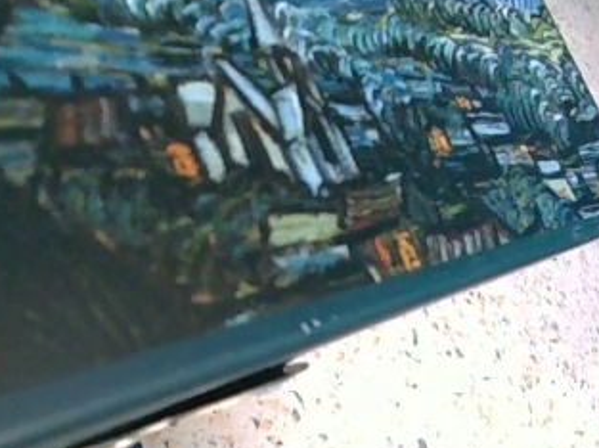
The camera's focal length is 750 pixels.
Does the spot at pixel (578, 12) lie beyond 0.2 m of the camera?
yep

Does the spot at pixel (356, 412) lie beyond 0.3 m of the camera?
nope

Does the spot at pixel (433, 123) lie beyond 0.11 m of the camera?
nope

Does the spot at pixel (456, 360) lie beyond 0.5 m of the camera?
nope

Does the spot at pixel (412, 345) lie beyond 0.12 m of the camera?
yep

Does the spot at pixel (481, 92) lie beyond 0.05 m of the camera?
yep

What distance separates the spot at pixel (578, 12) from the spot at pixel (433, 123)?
about 0.379 m

